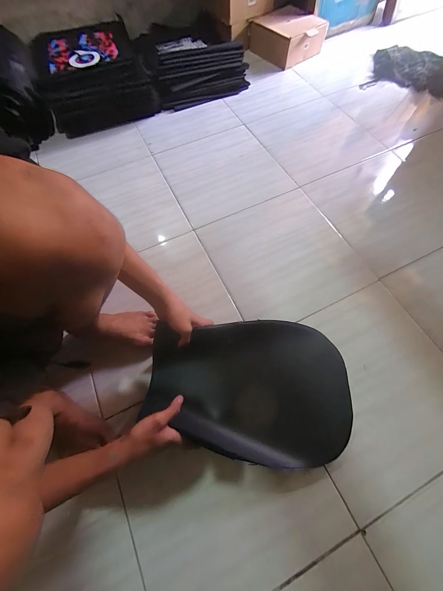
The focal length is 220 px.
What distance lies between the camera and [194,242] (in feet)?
2.26

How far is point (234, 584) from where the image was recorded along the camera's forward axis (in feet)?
1.30

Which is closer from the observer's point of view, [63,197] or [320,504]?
[63,197]

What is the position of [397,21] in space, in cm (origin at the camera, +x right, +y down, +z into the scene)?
(89.0, -139.3, 114.4)

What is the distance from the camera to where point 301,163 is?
0.81 meters

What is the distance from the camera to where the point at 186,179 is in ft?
2.59

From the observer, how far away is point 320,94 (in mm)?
932

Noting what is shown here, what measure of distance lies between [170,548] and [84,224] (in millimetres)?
590

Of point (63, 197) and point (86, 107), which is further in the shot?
point (86, 107)

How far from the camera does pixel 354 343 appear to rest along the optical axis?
1.826 ft

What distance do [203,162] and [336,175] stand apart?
0.47 metres

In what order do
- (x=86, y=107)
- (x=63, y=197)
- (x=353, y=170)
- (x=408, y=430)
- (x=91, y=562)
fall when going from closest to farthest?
(x=63, y=197), (x=91, y=562), (x=408, y=430), (x=353, y=170), (x=86, y=107)

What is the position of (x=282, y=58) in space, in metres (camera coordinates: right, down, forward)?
(0.281, -1.105, 1.044)

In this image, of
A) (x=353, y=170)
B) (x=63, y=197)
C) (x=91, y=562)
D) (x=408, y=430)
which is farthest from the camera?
(x=353, y=170)

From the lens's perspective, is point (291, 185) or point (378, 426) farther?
point (291, 185)

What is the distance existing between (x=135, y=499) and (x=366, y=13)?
2.13 meters

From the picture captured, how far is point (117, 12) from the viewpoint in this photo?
3.194 ft

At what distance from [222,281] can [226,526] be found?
52.6cm

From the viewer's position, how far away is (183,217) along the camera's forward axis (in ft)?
2.37

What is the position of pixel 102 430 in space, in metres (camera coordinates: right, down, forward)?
(-0.260, 0.292, 0.483)

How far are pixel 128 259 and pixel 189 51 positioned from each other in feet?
3.41

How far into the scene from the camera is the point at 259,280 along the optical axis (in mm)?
633

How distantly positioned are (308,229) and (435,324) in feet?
1.36
